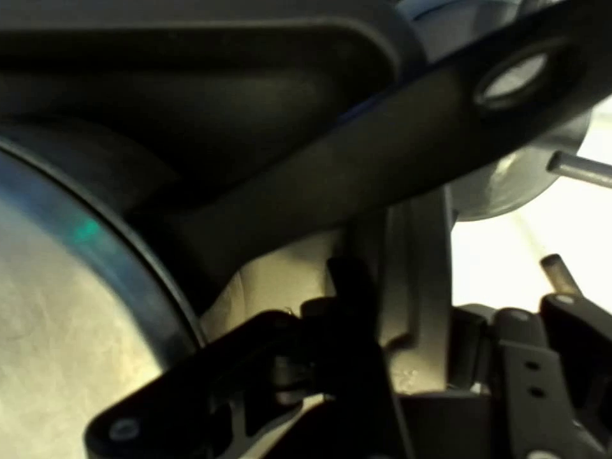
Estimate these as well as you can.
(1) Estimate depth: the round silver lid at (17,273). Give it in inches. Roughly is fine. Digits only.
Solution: 4
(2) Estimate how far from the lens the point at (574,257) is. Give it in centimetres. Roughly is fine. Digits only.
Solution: 21
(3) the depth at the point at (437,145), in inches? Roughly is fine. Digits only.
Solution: 3
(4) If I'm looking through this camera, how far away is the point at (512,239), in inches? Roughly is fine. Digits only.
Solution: 8
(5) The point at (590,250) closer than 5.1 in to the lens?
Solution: no
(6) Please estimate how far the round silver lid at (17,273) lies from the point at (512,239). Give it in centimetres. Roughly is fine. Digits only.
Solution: 19
